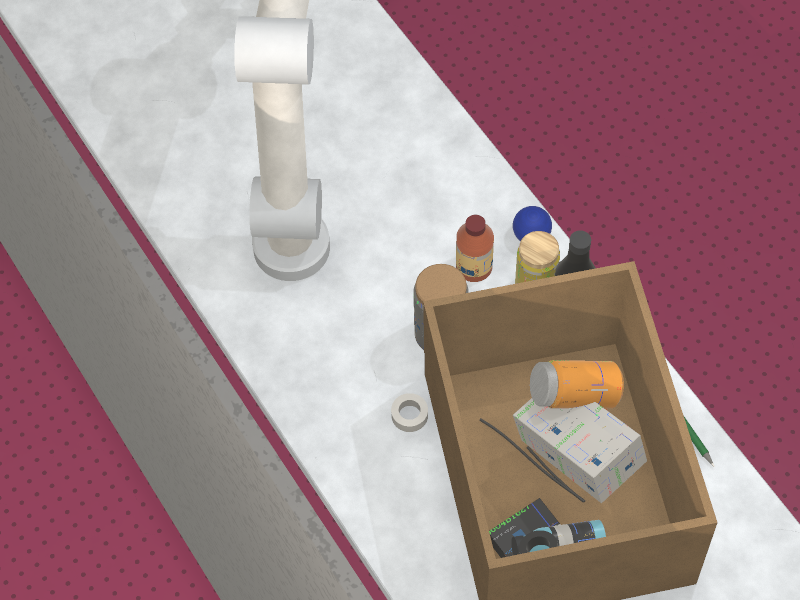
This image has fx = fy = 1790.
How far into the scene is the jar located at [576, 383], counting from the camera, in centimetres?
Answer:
243
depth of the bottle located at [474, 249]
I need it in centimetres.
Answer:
265
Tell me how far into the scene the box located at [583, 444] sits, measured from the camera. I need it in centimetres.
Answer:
241
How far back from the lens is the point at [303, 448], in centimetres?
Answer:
259
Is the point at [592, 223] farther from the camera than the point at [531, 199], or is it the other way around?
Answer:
point at [592, 223]
